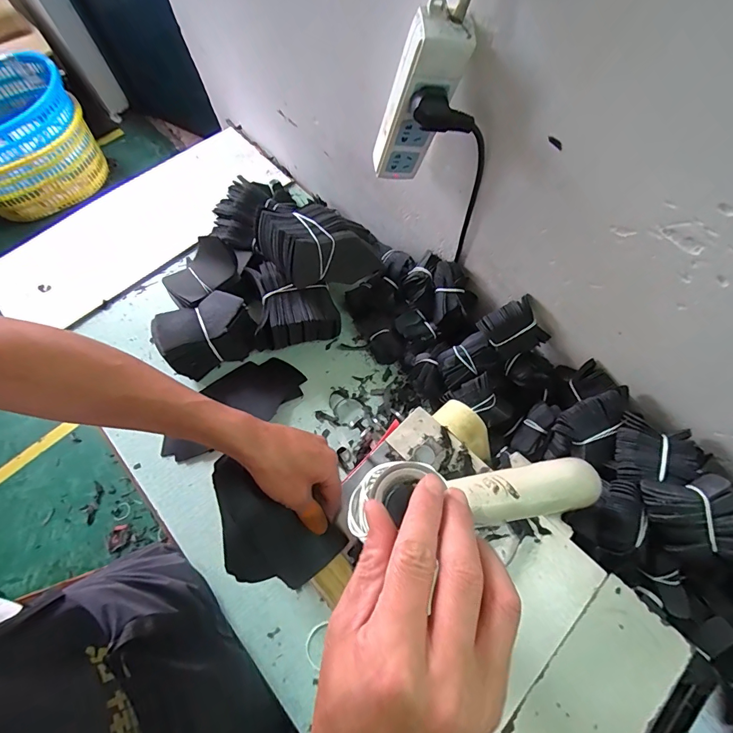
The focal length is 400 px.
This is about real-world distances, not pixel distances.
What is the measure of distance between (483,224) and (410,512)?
0.40 metres

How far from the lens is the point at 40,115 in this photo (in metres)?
1.29

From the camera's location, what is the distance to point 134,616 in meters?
0.38

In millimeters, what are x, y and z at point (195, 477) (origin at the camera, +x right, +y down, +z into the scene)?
(-246, 160, 574)

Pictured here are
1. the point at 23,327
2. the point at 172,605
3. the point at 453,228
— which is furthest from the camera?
the point at 453,228

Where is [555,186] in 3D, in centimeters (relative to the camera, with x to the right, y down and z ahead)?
(18.1, -17.3, 38.2)

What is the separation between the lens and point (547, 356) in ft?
1.79

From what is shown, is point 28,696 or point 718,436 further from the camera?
point 718,436

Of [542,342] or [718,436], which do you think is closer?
[718,436]

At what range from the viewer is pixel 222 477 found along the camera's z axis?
38.7 centimetres

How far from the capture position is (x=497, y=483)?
0.32m

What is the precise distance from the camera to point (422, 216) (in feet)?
1.89

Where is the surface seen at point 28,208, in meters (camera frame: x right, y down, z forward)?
(-1.286, -0.601, 1.516)

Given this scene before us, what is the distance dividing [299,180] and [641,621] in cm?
82.2

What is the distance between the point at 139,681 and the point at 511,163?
58.6cm

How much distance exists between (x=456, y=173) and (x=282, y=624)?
1.924 feet

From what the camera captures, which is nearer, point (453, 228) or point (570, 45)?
point (570, 45)

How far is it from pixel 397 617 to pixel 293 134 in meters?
0.72

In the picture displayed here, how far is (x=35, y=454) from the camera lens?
127.3 cm

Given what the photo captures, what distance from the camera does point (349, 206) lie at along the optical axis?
0.70 meters

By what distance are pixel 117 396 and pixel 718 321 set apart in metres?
0.51

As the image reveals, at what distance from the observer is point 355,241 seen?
56.9cm

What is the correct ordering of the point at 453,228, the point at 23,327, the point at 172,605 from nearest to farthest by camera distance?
1. the point at 23,327
2. the point at 172,605
3. the point at 453,228
